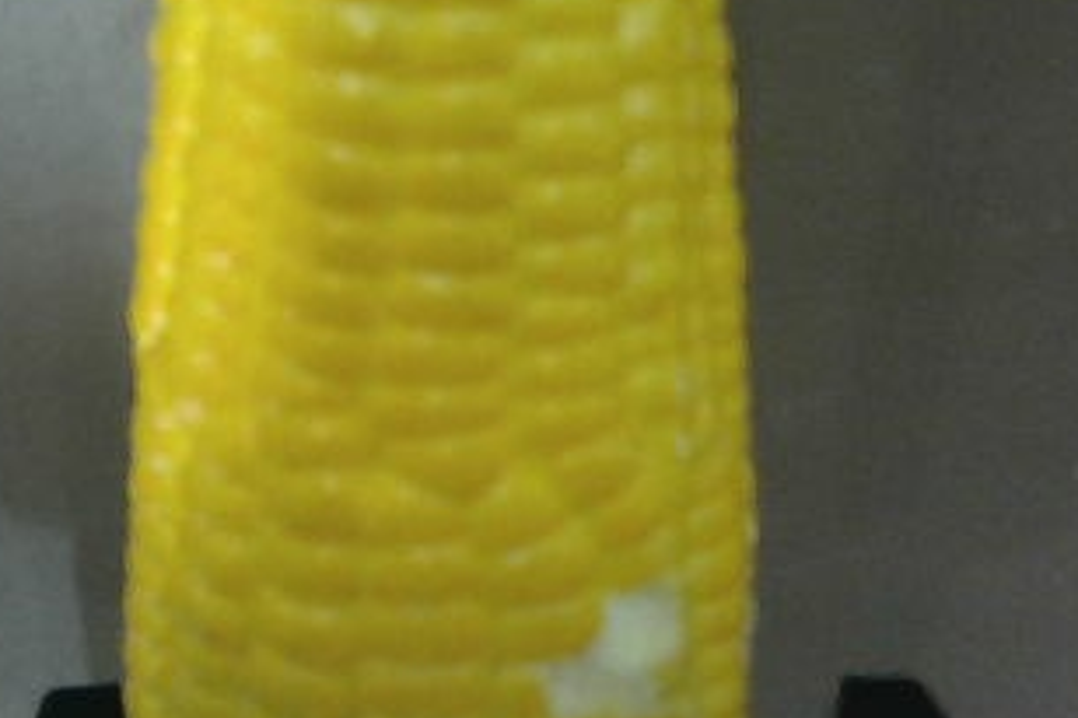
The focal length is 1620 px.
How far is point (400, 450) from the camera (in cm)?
10.8
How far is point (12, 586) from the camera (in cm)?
15.3
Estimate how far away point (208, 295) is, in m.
0.11
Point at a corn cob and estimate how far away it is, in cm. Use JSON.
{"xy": [446, 467], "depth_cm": 10.8}
